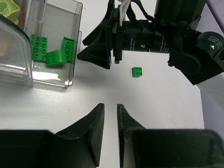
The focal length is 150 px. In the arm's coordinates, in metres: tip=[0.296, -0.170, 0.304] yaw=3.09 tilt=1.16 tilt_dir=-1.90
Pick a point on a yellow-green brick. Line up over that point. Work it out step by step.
Yellow-green brick: pixel (9, 7)
Going straight down, the gripper lands at: (58, 114)
Error right in the picture ≈ -0.117 m
Error up in the picture ≈ 0.171 m
Picture right, in the arm's axes = (cos(yaw), sin(yaw)) = (cos(3.09), sin(3.09)) = (-0.999, 0.052)
Picture up, in the arm's axes = (-sin(yaw), cos(yaw)) = (-0.052, -0.999)
Move = error right × picture right + error up × picture up = -0.117 × (-0.999, 0.052) + 0.171 × (-0.052, -0.999) = (0.108, -0.177) m
Target = tip + move = (0.296, -0.170) + (0.108, -0.177) = (0.404, -0.347) m
Length of the move = √(0.108² + (-0.177)²) = 0.207 m
Lined up before moving (within 0.02 m)? 0.207 ≥ 0.02, so no
